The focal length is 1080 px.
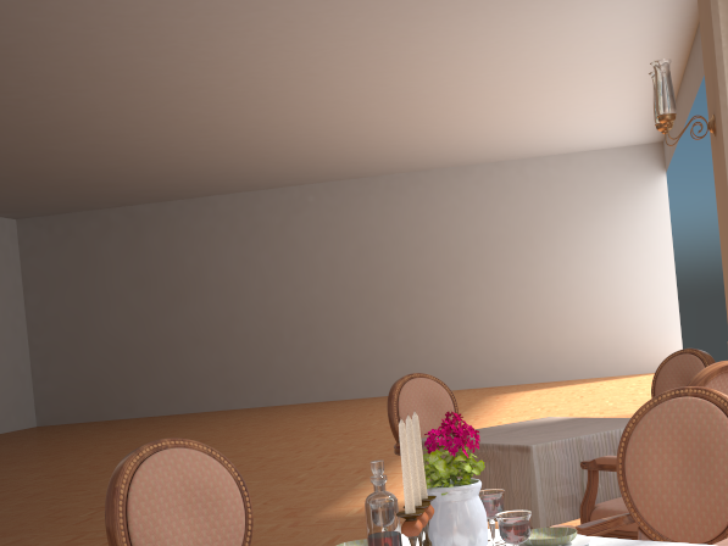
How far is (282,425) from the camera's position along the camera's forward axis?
591 inches

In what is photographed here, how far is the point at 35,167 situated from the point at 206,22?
717 centimetres

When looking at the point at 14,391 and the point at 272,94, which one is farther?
the point at 14,391

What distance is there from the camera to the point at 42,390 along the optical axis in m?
21.2

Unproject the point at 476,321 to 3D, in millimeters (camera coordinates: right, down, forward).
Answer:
(2013, 864, 19298)

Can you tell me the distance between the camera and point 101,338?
68.6 feet

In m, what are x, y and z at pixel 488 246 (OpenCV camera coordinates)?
(2.23, -0.47, 19.30)

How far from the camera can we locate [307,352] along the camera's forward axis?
65.6 feet

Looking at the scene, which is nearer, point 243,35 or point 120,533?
point 120,533

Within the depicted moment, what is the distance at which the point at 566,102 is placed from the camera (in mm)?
14593

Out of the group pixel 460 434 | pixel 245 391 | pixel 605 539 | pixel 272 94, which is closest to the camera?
pixel 460 434

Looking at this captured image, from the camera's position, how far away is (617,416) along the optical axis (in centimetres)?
1152

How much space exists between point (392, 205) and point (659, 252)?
15.9ft

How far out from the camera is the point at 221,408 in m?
20.3

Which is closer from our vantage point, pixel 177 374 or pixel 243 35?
pixel 243 35

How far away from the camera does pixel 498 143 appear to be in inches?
683

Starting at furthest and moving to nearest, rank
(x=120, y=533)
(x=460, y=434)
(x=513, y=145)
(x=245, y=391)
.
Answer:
(x=245, y=391)
(x=513, y=145)
(x=120, y=533)
(x=460, y=434)

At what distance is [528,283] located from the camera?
1912 cm

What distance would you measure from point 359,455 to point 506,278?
9417 millimetres

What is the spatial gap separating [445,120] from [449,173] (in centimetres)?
447

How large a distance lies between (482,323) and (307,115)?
667 cm

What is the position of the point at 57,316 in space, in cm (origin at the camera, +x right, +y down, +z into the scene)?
(-583, 84, 2113)

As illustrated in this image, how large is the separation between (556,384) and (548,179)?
3690 millimetres
